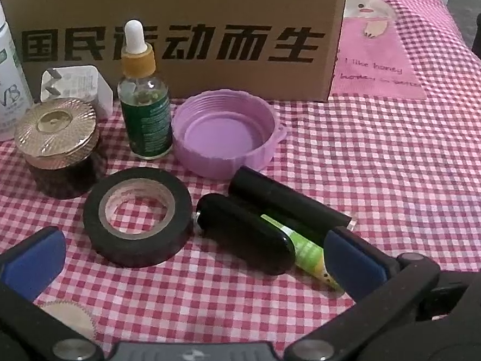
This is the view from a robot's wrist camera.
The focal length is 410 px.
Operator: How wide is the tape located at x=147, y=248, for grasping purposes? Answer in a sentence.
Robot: My estimate is 65 mm.
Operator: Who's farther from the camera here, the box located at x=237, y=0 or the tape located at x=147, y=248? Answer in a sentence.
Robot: It would be the box.
